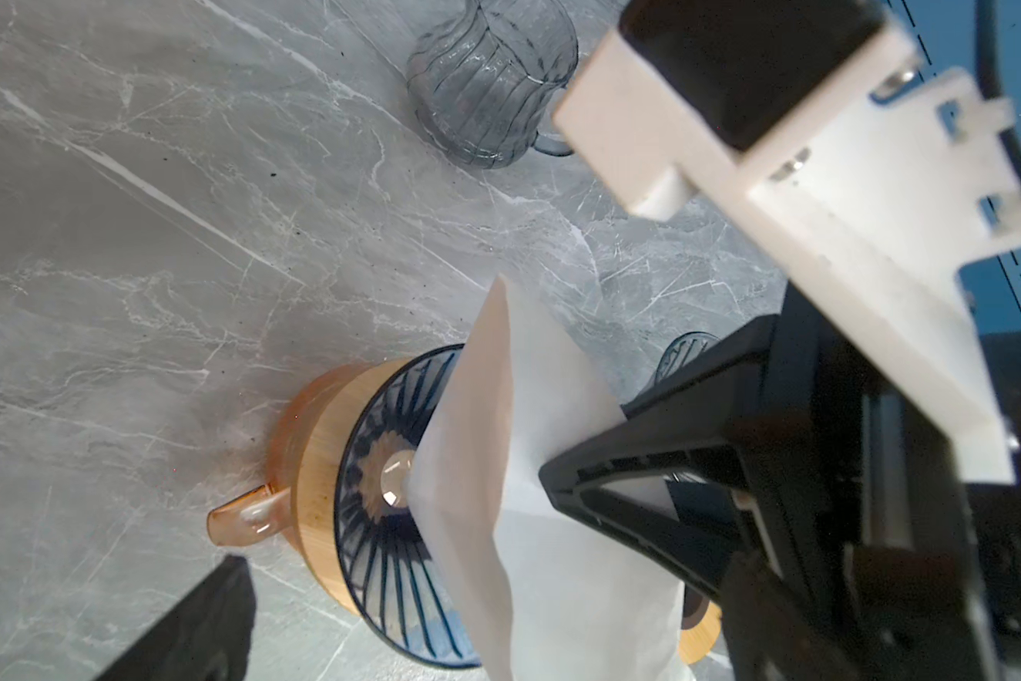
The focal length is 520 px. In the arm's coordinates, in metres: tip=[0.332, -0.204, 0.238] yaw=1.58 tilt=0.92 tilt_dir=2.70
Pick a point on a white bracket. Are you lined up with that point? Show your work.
White bracket: at (812, 211)
Going straight down, the gripper lands at: (275, 518)
Gap right in the picture ≈ 0.030 m
Gap up in the picture ≈ 0.056 m
Picture right, in the arm's axes = (cos(yaw), sin(yaw)) = (cos(1.58), sin(1.58)) = (-0.009, 1.000)
Picture up, in the arm's axes = (-sin(yaw), cos(yaw)) = (-1.000, -0.009)
Move = gap right × picture right + gap up × picture up = 0.030 × (-0.009, 1.000) + 0.056 × (-1.000, -0.009) = (-0.056, 0.029) m
Target = tip + move = (0.332, -0.204) + (-0.056, 0.029) = (0.276, -0.175) m
Distance to move = √((-0.056)² + 0.029²) = 0.063 m
Lined up (within 0.02 m)? 0.063 ≥ 0.02, so no
